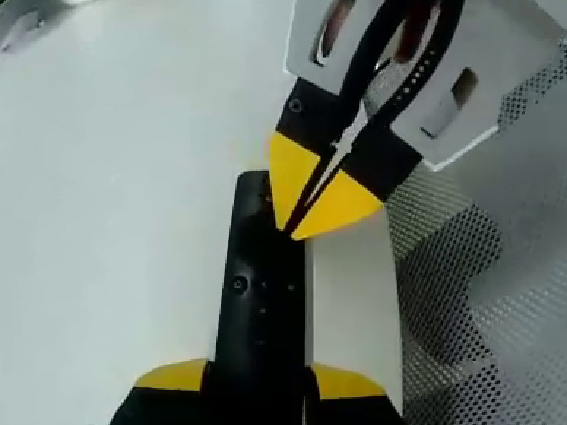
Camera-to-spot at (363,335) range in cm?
14.0
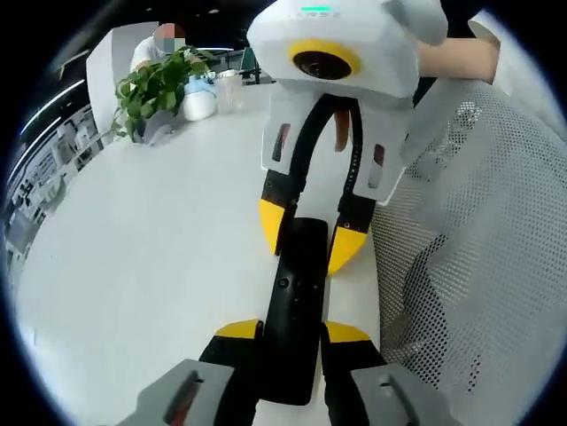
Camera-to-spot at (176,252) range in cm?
16.5
